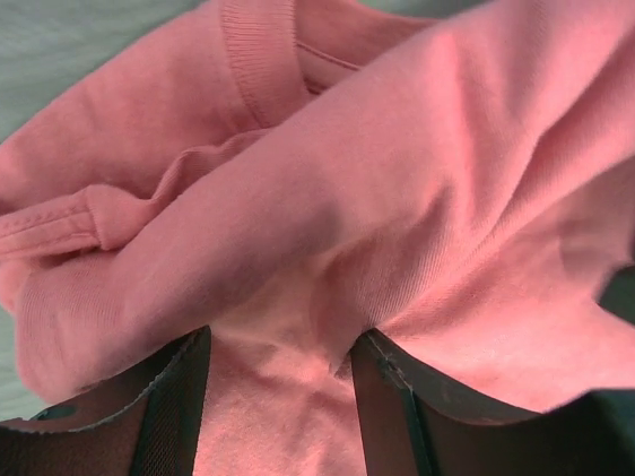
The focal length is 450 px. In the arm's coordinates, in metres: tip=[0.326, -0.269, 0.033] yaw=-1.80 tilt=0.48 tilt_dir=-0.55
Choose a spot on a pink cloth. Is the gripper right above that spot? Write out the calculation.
Pink cloth: pixel (383, 192)
Spot straight below the gripper: (283, 328)
Error right in the image ≈ 0.023 m
Error up in the image ≈ 0.051 m
Image right, in the arm's axes = (cos(yaw), sin(yaw)) = (cos(-1.80), sin(-1.80)) = (-0.227, -0.974)
Image up, in the arm's axes = (-sin(yaw), cos(yaw)) = (0.974, -0.227)
Move = error right × image right + error up × image up = 0.023 × (-0.227, -0.974) + 0.051 × (0.974, -0.227) = (0.044, -0.034) m
New position = tip + move = (0.326, -0.269) + (0.044, -0.034) = (0.370, -0.303) m
Distance to move = √(0.044² + (-0.034)²) = 0.056 m
Lined up (within 0.02 m)? 0.056 ≥ 0.02, so no
